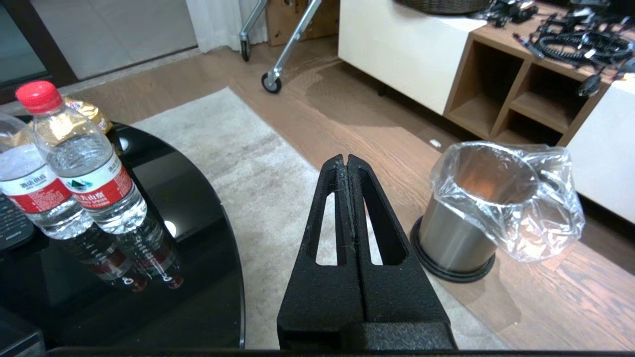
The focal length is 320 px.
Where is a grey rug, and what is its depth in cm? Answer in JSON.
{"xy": [261, 175], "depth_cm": 116.3}
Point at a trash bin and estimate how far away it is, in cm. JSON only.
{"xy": [490, 192], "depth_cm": 84.0}
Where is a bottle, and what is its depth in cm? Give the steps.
Pixel: (73, 145)
Edge pixels: (27, 83), (135, 227)
Span in the image = √((135 - 27)² + (227 - 83)²) = 180 px
True span ≈ 19.8 cm
Depth = focal length · true span / span in the image = 320 · 19.8 / 180 = 35.2 cm
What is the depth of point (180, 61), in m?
1.81
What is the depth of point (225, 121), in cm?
138.8
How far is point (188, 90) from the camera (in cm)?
158.8
